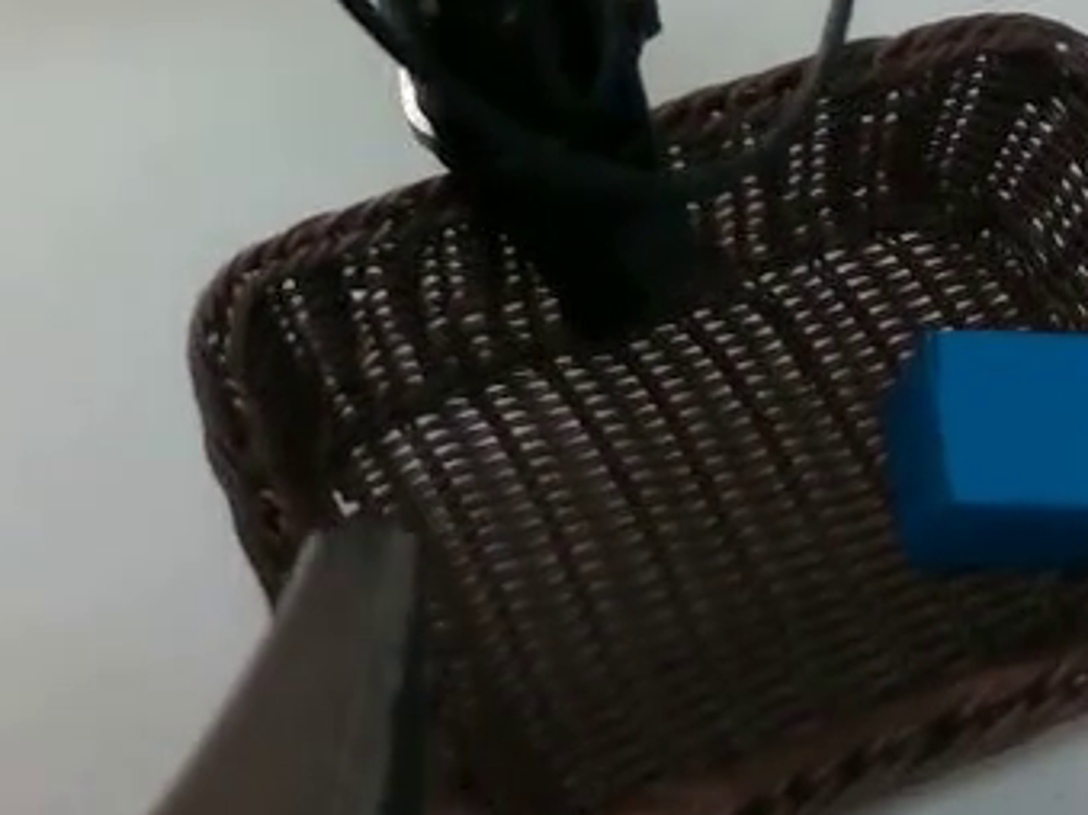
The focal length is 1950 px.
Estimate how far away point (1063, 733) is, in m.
0.569
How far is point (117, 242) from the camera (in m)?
0.656
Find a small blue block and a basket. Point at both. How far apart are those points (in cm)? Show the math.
Small blue block: at (1015, 476), depth ≈ 54.6 cm
Basket: at (685, 636), depth ≈ 56.7 cm
Offset across the image ≈ 10.2 cm
Depth offset = 56.7 − 54.6 = 2.1 cm
Total distance = √(offset across the image² + depth offset²) = √(10.2² + 2.1²) = 10.4 cm
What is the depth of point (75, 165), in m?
0.678
